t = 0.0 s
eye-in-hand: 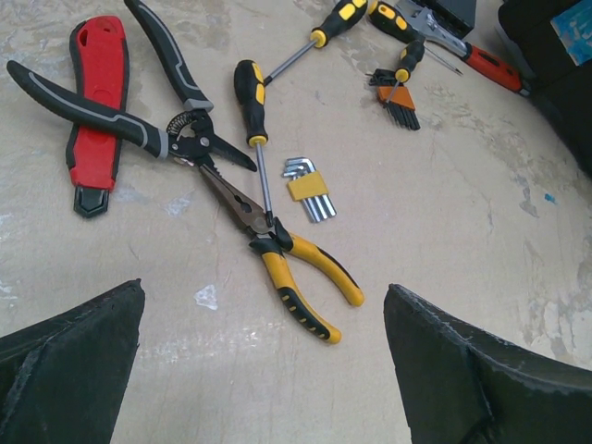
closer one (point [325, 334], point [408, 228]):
point [325, 334]
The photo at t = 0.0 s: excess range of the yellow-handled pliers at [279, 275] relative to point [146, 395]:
0.055 m
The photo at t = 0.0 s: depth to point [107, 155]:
0.260 m
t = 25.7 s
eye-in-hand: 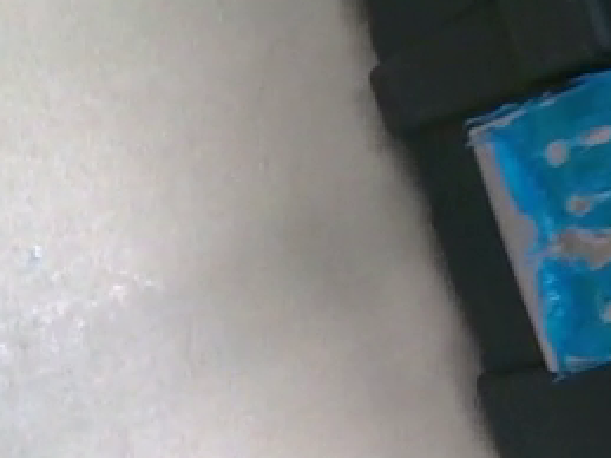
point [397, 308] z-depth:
0.336 m
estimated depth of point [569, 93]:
0.237 m
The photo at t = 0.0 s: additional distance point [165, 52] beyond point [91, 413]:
0.201 m
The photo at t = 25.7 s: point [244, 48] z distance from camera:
0.333 m
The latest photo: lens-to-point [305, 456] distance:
0.309 m
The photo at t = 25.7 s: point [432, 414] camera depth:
0.334 m
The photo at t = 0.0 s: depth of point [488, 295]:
0.400 m
